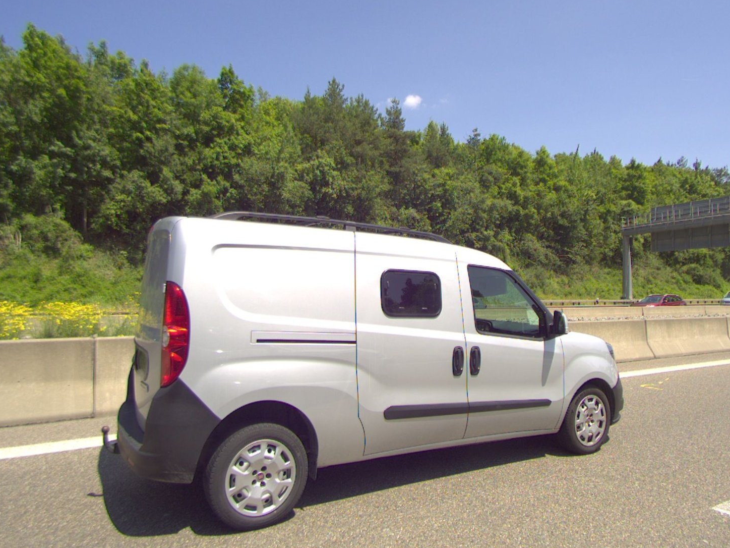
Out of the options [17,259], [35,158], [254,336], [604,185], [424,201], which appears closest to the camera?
[254,336]

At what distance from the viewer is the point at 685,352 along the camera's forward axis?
1100 cm

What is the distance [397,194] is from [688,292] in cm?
3740

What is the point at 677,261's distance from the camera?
215ft

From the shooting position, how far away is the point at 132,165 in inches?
1319

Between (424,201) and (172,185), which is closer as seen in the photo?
(172,185)

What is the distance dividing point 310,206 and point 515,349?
37.4 metres

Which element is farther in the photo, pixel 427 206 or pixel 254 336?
pixel 427 206

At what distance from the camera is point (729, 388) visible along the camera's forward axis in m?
7.27

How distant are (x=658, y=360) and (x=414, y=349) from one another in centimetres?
865

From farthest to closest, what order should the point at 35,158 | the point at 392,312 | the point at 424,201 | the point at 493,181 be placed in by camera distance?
the point at 493,181, the point at 424,201, the point at 35,158, the point at 392,312

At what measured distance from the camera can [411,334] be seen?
3.53 metres

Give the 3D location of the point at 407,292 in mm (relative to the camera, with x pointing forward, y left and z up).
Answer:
(3529, -299, -130)

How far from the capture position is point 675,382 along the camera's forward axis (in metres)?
7.68

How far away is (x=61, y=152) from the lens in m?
31.8

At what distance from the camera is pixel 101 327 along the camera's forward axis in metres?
2.63

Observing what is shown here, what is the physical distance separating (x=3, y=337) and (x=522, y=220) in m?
48.9

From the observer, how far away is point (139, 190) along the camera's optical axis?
1258 inches

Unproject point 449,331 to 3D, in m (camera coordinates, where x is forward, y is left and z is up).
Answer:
(3.71, -0.64, -0.41)

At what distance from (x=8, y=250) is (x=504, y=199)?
38.8 meters

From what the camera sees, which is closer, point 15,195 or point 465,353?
point 465,353

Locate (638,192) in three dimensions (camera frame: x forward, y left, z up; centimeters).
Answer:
(6285, -3470, 990)

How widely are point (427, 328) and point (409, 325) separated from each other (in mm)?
181
